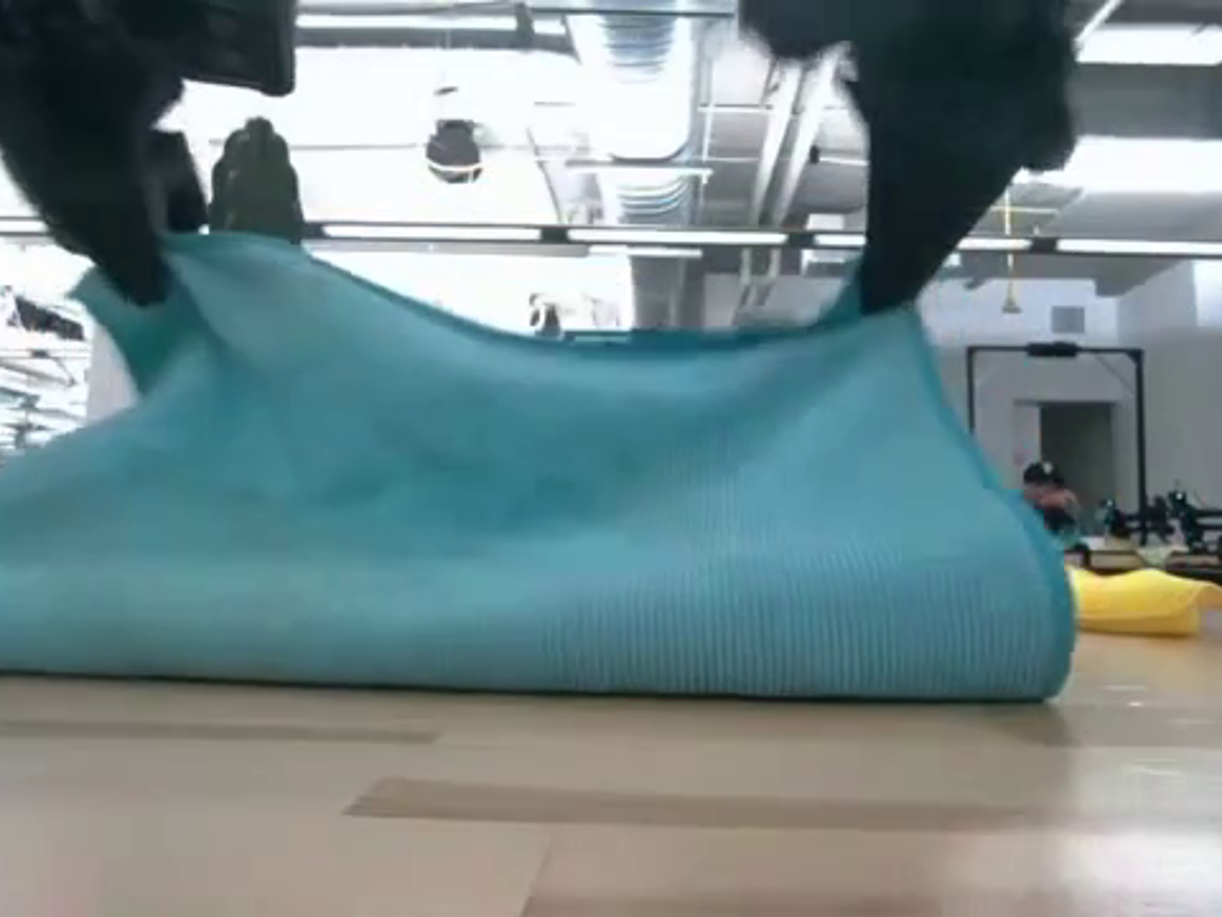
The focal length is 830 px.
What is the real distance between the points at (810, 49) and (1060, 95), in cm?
9.4
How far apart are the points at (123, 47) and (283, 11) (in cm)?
6.0
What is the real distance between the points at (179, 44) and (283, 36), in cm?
3.7
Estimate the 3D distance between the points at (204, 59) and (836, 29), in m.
0.240
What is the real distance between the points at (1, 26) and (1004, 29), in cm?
30.3
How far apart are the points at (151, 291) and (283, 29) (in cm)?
11.0
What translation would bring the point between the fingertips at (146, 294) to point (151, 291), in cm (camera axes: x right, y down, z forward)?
0.3, 0.0, -0.3
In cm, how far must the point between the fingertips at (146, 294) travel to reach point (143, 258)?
1.2
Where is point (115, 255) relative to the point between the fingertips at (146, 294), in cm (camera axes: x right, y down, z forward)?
-0.6, -1.1, -0.7
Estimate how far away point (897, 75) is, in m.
0.248
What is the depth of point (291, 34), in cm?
31.2
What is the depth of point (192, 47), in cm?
31.2
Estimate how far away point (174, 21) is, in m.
0.300
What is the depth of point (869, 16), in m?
0.297
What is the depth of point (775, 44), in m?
0.317
